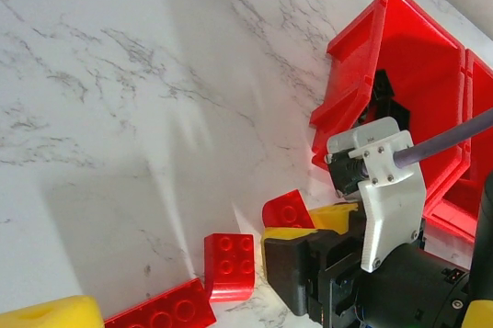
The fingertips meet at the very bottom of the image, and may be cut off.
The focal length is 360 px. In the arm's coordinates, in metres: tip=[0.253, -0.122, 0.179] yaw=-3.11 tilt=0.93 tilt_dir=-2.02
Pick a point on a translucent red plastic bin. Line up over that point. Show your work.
Translucent red plastic bin: pixel (393, 37)
Going straight down, the gripper lands at: (152, 309)
Offset right in the image ≈ 0.204 m
Offset up in the image ≈ 0.269 m
Image right, in the arm's axes = (cos(yaw), sin(yaw)) = (cos(-3.11), sin(-3.11)) = (-1.000, -0.032)
Image up, in the arm's axes = (-sin(yaw), cos(yaw)) = (0.032, -1.000)
Move = offset right × image right + offset up × image up = 0.204 × (-1.000, -0.032) + 0.269 × (0.032, -1.000) = (-0.195, -0.276) m
Goal = tip + move = (0.253, -0.122) + (-0.195, -0.276) = (0.058, -0.398) m
Distance to move = √((-0.195)² + (-0.276)²) = 0.338 m
Lined up before moving (within 0.02 m)? 0.338 ≥ 0.02, so no
